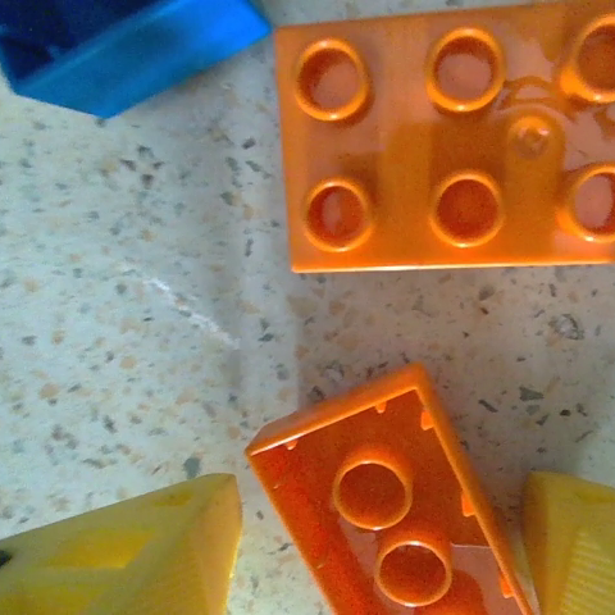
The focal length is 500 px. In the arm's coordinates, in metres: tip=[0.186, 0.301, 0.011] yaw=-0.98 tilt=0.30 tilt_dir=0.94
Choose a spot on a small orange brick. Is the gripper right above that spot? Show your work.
Small orange brick: pixel (388, 511)
Going straight down, the gripper lands at: (379, 498)
Gap right in the image ≈ 0.002 m
Gap up in the image ≈ 0.003 m
Image right, in the arm's axes = (cos(yaw), sin(yaw)) = (cos(-0.98), sin(-0.98)) = (0.557, -0.830)
Image up, in the arm's axes = (-sin(yaw), cos(yaw)) = (0.830, 0.557)
Move = gap right · image right + gap up · image up = 0.002 · (0.557, -0.830) + 0.003 · (0.830, 0.557) = (0.004, 0.000) m
Target = tip + move = (0.186, 0.301) + (0.004, 0.000) = (0.190, 0.301) m
Length of the move = √(0.004² + 0.000²) = 0.004 m
Lined up (within 0.02 m)? 0.004 < 0.02, so yes
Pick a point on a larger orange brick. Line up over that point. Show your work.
Larger orange brick: pixel (523, 140)
Going straight down, the gripper lands at: (379, 498)
Gap right in the image ≈ 0.021 m
Gap up in the image ≈ 0.060 m
Image right, in the arm's axes = (cos(yaw), sin(yaw)) = (cos(-0.98), sin(-0.98)) = (0.557, -0.830)
Image up, in the arm's axes = (-sin(yaw), cos(yaw)) = (0.830, 0.557)
Move = gap right · image right + gap up · image up = 0.021 · (0.557, -0.830) + 0.060 · (0.830, 0.557) = (0.061, 0.016) m
Target = tip + move = (0.186, 0.301) + (0.061, 0.016) = (0.247, 0.317) m
Length of the move = √(0.061² + 0.016²) = 0.063 m
Lined up to begin with (within 0.02 m)? 0.063 ≥ 0.02, so no
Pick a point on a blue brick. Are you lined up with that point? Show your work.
Blue brick: pixel (114, 39)
Going straight down, the gripper lands at: (379, 498)
Gap right in the image ≈ -0.029 m
Gap up in the image ≈ 0.072 m
Image right, in the arm's axes = (cos(yaw), sin(yaw)) = (cos(-0.98), sin(-0.98)) = (0.557, -0.830)
Image up, in the arm's axes = (-sin(yaw), cos(yaw)) = (0.830, 0.557)
Move = gap right · image right + gap up · image up = -0.029 · (0.557, -0.830) + 0.072 · (0.830, 0.557) = (0.044, 0.064) m
Target = tip + move = (0.186, 0.301) + (0.044, 0.064) = (0.230, 0.365) m
Length of the move = √(0.044² + 0.064²) = 0.078 m
Lined up (within 0.02 m)? 0.078 ≥ 0.02, so no
